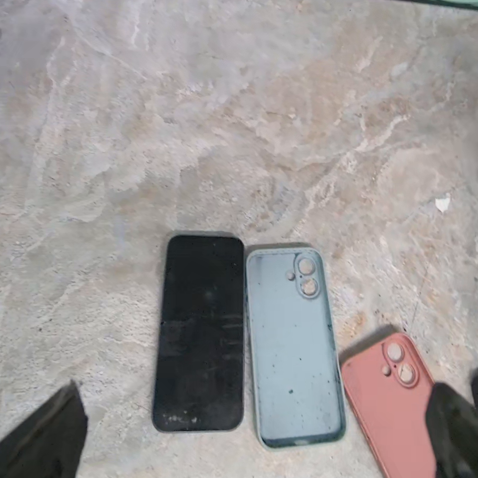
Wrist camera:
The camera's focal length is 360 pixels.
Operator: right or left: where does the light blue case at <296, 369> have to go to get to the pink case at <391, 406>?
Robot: right
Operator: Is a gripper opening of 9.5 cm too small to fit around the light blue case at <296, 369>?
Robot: no
